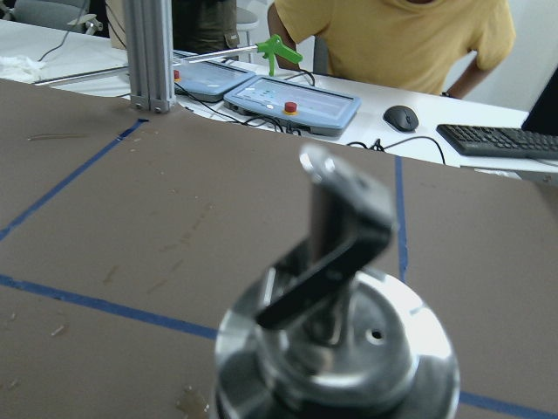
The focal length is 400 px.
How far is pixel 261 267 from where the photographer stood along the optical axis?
0.400 metres

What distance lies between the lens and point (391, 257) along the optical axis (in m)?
0.434

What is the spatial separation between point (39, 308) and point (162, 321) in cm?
10.1

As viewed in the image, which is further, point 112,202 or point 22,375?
point 112,202

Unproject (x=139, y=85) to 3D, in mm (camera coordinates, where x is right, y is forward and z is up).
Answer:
(-220, 632, 191)

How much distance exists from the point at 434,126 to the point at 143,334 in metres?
0.928

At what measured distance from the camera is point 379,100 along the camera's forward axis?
45.31 inches

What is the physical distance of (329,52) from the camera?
1338 millimetres

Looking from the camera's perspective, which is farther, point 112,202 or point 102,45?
point 102,45

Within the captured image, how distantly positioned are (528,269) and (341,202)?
0.386 meters

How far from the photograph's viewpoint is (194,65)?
1.109 m

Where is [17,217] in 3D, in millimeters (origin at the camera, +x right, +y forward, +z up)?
(-272, 417, -10)

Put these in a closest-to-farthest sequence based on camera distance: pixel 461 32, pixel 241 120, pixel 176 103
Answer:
pixel 176 103 → pixel 241 120 → pixel 461 32

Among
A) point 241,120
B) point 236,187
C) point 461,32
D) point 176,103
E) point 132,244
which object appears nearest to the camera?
point 132,244

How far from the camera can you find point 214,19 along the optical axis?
5.131 feet

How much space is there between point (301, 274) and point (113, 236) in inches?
11.38

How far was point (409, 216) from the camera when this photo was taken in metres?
0.506

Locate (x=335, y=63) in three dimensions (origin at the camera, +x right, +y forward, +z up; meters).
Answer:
(0.181, 1.327, 0.476)

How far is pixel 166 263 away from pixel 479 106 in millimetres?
1148

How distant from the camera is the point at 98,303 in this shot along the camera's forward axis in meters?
0.342

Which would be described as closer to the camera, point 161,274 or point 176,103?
point 161,274

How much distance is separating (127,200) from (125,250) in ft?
0.282

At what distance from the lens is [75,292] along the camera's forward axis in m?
0.347
